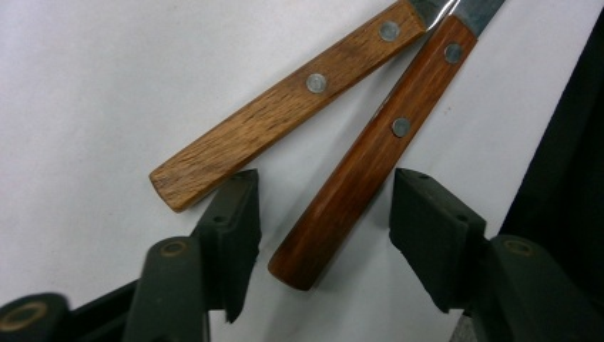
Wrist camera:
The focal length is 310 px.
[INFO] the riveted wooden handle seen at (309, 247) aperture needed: 1.4 centimeters
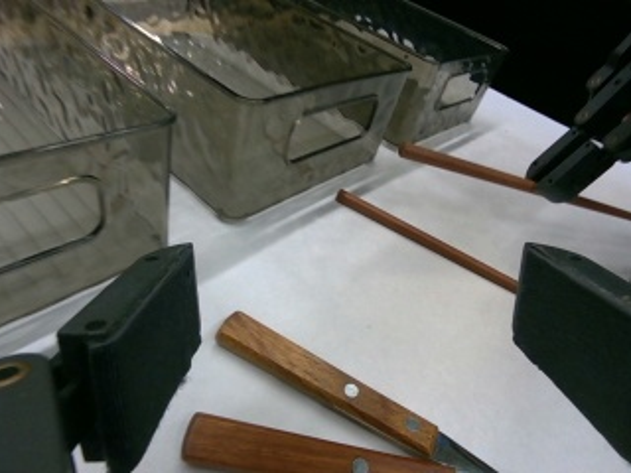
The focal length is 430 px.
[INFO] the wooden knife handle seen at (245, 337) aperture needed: 1.4 centimeters
